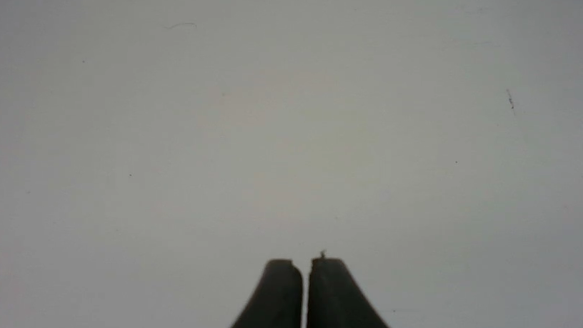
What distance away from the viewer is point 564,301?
0.874 feet

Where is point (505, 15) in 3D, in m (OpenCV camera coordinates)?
(0.138, -0.096, 0.416)

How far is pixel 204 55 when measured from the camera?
43.4 cm

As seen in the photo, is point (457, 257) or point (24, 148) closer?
point (457, 257)

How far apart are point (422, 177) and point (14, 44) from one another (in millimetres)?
327

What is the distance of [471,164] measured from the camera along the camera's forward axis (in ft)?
1.074

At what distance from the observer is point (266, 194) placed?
333mm

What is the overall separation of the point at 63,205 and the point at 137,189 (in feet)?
0.132

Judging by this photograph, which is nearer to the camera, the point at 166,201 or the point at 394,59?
the point at 166,201

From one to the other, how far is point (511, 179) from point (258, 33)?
0.206 meters

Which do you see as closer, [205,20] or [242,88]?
[242,88]

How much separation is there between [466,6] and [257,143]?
17.9 centimetres

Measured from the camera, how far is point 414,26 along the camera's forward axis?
422mm

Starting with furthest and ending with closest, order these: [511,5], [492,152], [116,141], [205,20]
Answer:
[205,20] → [511,5] → [116,141] → [492,152]

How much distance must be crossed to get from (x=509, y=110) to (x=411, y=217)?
0.305ft

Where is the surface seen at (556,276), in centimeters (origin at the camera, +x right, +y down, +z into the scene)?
(11.2, 4.7, 27.5)

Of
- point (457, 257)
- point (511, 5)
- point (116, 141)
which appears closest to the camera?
point (457, 257)

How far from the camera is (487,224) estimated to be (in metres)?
0.300

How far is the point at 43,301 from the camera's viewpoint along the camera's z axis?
11.99 inches

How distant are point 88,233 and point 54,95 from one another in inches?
5.27

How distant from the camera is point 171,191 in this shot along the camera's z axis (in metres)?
0.345

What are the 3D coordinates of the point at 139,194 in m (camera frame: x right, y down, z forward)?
(-0.081, 0.016, 0.347)

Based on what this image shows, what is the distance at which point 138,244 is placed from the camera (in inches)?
12.63
